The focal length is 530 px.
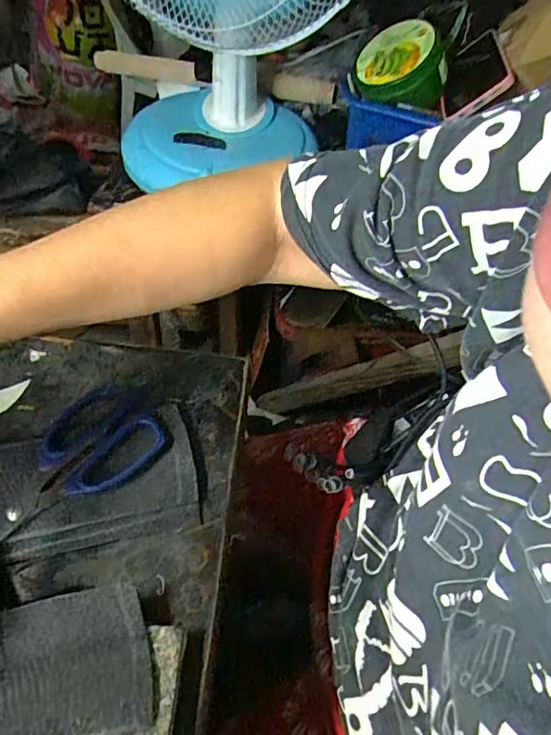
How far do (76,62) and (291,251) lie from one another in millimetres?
1861

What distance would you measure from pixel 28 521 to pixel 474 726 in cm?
28.8

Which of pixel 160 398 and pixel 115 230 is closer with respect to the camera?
pixel 115 230

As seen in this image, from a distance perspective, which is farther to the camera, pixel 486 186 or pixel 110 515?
pixel 110 515

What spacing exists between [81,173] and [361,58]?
0.648 m

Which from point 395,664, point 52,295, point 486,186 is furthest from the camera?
point 395,664

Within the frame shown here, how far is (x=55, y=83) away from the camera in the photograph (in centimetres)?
189.0

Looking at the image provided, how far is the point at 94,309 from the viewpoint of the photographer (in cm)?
31.7

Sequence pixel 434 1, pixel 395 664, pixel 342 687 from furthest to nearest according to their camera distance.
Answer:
pixel 434 1
pixel 342 687
pixel 395 664

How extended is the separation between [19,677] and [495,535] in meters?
0.275

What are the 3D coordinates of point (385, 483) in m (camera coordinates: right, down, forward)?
(0.091, 0.096, 0.435)

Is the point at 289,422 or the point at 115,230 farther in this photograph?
the point at 289,422

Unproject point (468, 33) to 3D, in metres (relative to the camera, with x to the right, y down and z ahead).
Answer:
(0.249, -0.429, 0.676)

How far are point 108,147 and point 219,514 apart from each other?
5.380 feet

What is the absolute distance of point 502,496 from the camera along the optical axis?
0.270m

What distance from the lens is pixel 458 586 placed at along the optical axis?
313 millimetres

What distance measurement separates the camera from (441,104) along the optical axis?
63.8cm

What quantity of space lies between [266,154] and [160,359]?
45.1cm

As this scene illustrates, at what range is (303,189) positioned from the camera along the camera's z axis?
0.320m

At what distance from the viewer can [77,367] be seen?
17.57 inches

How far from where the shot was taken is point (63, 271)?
29.9 centimetres

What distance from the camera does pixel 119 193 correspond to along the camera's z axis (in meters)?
0.740

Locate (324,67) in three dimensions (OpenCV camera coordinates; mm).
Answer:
(77, -476, 834)
